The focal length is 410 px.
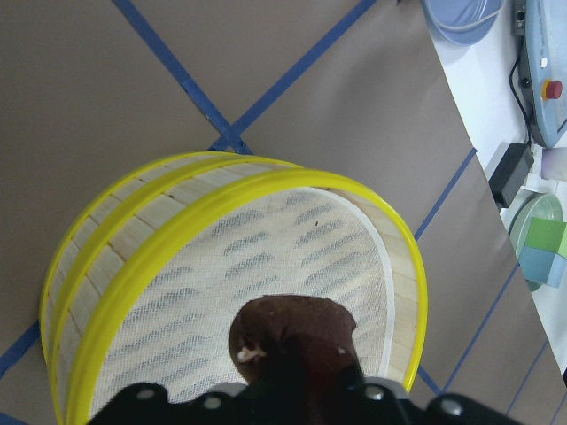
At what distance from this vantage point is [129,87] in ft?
0.92

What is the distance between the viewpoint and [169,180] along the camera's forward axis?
0.25 metres

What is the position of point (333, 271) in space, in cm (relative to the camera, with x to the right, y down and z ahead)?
(3.4, 4.1, 29.2)

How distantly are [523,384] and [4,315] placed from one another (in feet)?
2.70

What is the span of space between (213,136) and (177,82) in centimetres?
4.7

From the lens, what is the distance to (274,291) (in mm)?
279

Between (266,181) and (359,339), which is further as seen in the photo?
(359,339)

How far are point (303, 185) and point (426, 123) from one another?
30.3 centimetres

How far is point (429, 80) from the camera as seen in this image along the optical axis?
46.1 cm

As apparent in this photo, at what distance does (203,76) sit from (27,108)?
4.66 inches

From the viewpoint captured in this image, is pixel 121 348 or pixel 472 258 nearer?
pixel 121 348

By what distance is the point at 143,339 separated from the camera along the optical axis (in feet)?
0.80

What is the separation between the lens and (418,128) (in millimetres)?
463

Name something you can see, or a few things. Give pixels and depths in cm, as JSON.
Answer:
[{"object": "bun", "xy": [293, 333], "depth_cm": 13.6}]

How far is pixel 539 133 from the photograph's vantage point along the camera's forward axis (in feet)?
2.45

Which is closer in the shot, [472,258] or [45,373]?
[45,373]

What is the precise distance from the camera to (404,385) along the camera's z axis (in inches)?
12.29

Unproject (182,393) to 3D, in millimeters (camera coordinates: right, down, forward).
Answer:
(-67, 115, 264)
